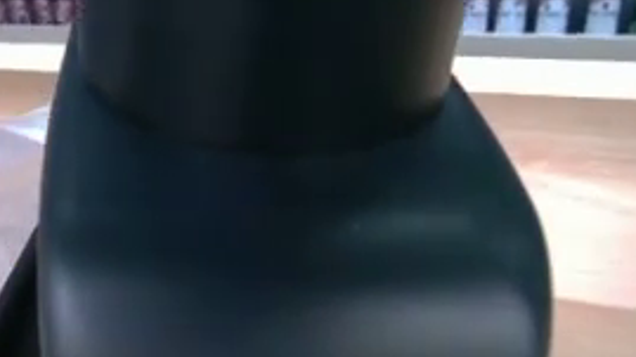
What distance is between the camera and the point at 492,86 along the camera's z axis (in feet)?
1.495

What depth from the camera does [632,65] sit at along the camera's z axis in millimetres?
437

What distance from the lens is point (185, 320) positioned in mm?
57

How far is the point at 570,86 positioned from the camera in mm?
446

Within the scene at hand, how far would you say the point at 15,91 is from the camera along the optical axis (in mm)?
650

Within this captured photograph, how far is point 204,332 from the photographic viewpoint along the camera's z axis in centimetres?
5.7

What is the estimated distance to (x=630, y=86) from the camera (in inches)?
17.30

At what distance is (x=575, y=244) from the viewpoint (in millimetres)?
570

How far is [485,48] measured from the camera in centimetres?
49.2
